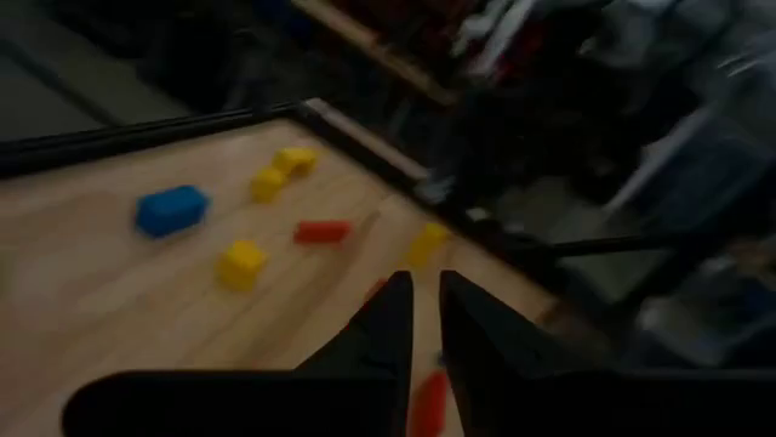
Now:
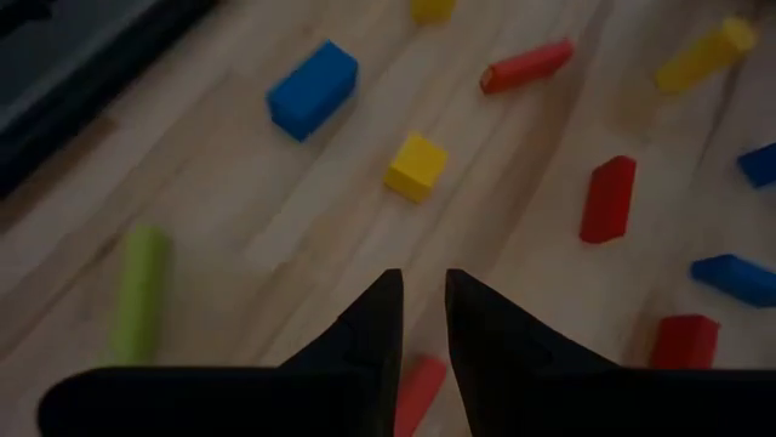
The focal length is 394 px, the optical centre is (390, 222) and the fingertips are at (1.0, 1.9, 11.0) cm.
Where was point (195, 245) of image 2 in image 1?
[27, 291]
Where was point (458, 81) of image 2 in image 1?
[276, 233]
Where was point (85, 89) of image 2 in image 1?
out of view
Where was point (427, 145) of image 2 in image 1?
[253, 245]
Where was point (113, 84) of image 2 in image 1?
[12, 168]
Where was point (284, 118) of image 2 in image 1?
[148, 214]
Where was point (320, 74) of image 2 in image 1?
[182, 195]
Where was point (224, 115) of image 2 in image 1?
[95, 211]
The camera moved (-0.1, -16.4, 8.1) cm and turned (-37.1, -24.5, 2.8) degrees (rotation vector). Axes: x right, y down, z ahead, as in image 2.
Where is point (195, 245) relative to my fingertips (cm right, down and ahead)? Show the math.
Same point in image 1: (27, 291)
Lens distortion: small
Corrected for the turn = (27, 291) rotated by (37.1, 24.5, -2.8) degrees = (244, 44)
Shift in y = 44 - 245 = -201 px
Pixels from centre = 44 - 222 = -178 px
Depth = (focal length * move down - pixels from centre * move ahead) / shift = (394 * (-16.4) - (-178) * 8.1) / (-201) = (-6461.6 - (-1441.8)) / (-201) = -5019.8 / (-201) = 25.0 cm
Right of the camera = (x - centre x) * depth / focal length = (195 - 390) * 25.0 / 394 = -12.4 cm
Down from the camera = (y - centre y) * depth / focal length = (245 - 222) * 25.0 / 394 = 1.5 cm
Offset = (right, down, depth) - fingertips = (-12.4, 1.5, 25.0) - (1.0, 1.9, 11.0) = (-13.4, -0.4, 14.0) cm
Between the fingers? no
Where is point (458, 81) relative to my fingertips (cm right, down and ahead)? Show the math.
Same point in image 1: (276, 233)
Lens distortion: small
Corrected for the turn = (276, 233) rotated by (37.1, 24.5, -2.8) degrees = (442, -56)
Shift in y = -56 - 81 = -137 px
Pixels from centre = -56 - 222 = -278 px
Depth = (focal length * move down - pixels from centre * move ahead) / shift = (394 * (-16.4) - (-278) * 8.1) / (-137) = (-6461.6 - (-2251.8)) / (-137) = -4209.8 / (-137) = 30.7 cm
Right of the camera = (x - centre x) * depth / focal length = (458 - 390) * 30.7 / 394 = 5.3 cm
Down from the camera = (y - centre y) * depth / focal length = (81 - 222) * 30.7 / 394 = -11.0 cm
Offset = (right, down, depth) - fingertips = (5.3, -11.0, 30.7) - (1.0, 1.9, 11.0) = (4.3, -12.9, 19.7) cm
Between the fingers? no
